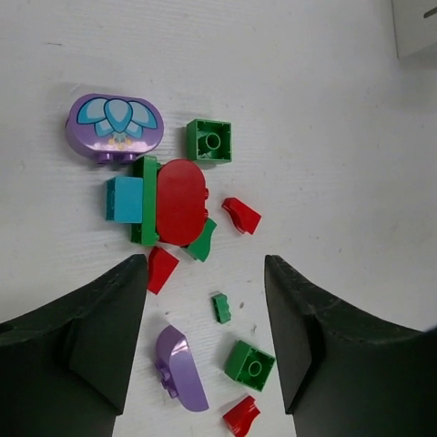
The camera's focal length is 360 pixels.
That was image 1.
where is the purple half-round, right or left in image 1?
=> Left.
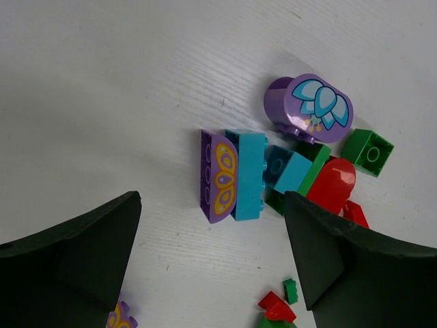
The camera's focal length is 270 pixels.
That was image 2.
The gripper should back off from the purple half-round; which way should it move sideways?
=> Left.
